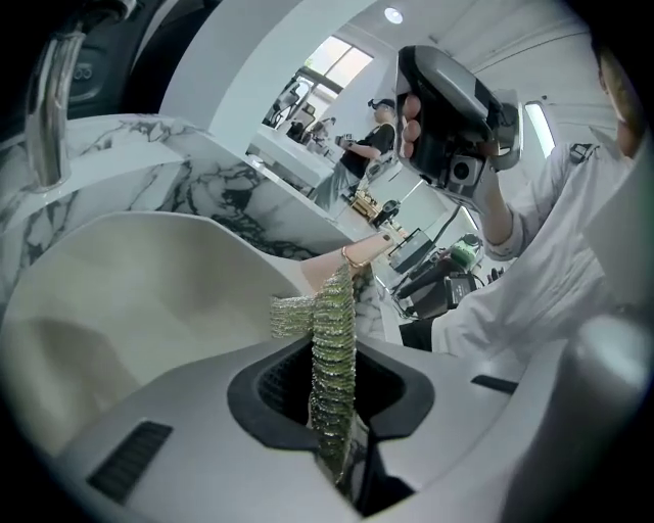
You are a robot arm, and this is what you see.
The distance from the camera to point 279,161 is 488 mm.
The distance from the camera to point 321,245 is 238 mm.
The distance from the camera to point 236,337 is 146 mm.
